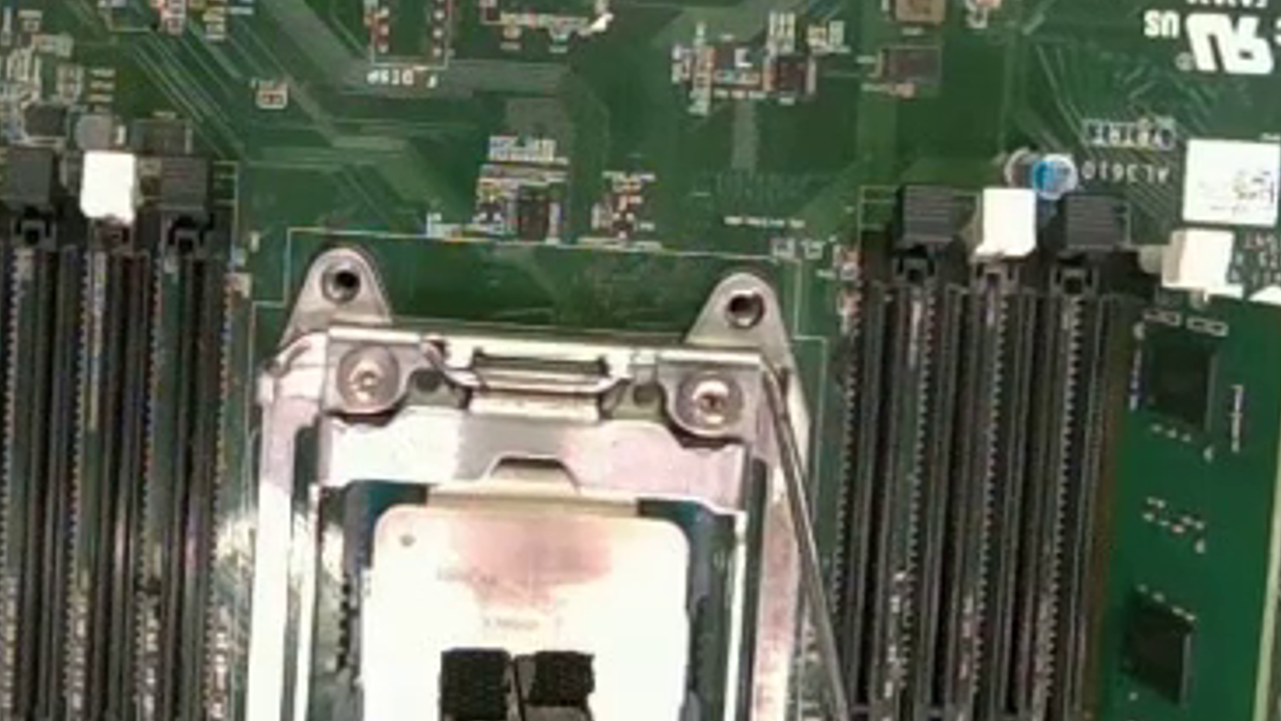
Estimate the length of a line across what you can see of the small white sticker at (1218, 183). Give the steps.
Physical size: about 1.3 cm
Opposite edges: (1184, 183), (1279, 183)
Apparent size = 1279 - 1184 = 95 px
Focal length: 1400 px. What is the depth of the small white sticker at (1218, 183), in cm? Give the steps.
Depth = focal length * physical size / apparent size = 1400 * 1.3 / 95 = 19.2 cm
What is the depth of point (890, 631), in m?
0.191
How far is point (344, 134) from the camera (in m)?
0.194
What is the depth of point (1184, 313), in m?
0.173
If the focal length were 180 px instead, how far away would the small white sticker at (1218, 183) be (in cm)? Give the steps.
Depth = focal length * physical size / apparent size = 180 * 1.3 / 95 = 2.5 cm
